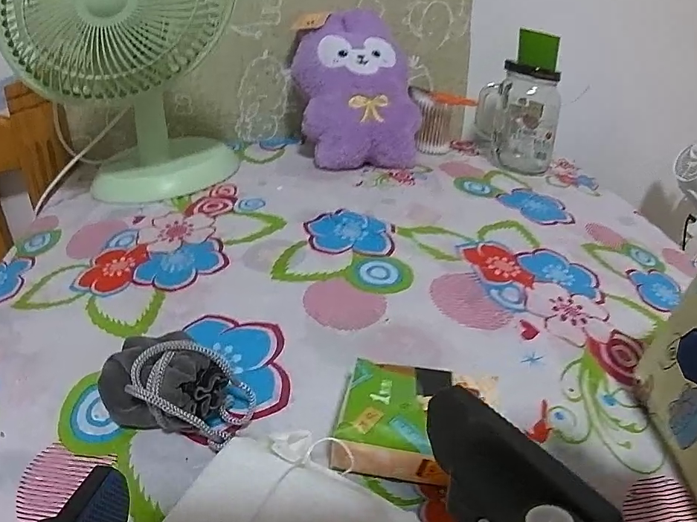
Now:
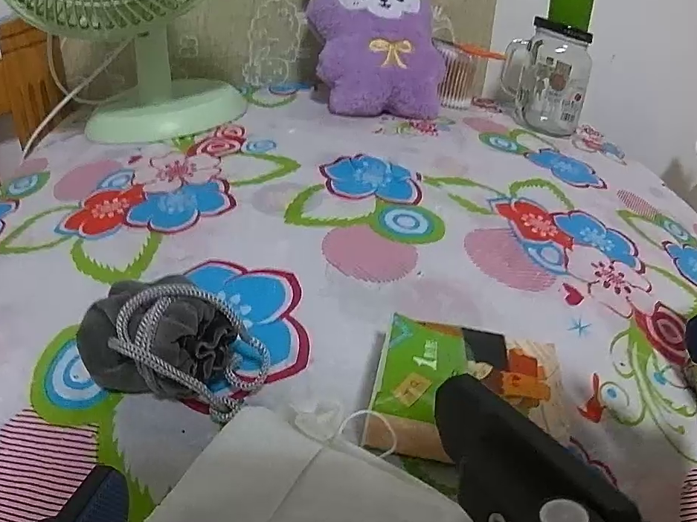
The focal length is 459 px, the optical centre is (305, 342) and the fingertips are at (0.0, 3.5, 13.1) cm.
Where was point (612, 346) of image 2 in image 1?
[563, 374]
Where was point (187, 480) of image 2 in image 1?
[188, 495]
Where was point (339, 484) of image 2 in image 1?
[305, 493]
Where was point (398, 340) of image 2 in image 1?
[359, 380]
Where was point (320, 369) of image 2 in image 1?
[298, 406]
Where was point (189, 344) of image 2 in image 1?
[189, 389]
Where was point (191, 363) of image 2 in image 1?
[192, 404]
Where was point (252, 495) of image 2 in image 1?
[237, 502]
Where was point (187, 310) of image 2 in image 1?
[188, 361]
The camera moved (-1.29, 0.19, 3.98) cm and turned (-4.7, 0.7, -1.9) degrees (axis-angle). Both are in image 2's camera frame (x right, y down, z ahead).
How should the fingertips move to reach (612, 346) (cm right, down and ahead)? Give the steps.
Same point in image 1: (563, 374)
Lens distortion: too large to triangulate
Depth by eye ≈ 20.3 cm
Right of the camera ≈ 16.2 cm
Down from the camera ≈ 0.2 cm
From the fingertips = (right, down, depth) - fingertips = (16.2, 0.2, 20.3) - (0.0, 3.5, 13.1) = (16.2, -3.3, 7.2) cm
Between the fingers? no
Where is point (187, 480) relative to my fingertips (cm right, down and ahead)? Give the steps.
Same point in image 1: (188, 495)
Lens distortion: too large to triangulate
Depth by eye ≈ 12.7 cm
Right of the camera ≈ -3.5 cm
Down from the camera ≈ 4.1 cm
From the fingertips = (right, down, depth) - fingertips = (-3.5, 4.1, 12.7) - (0.0, 3.5, 13.1) = (-3.5, 0.6, -0.4) cm
Between the fingers? maybe
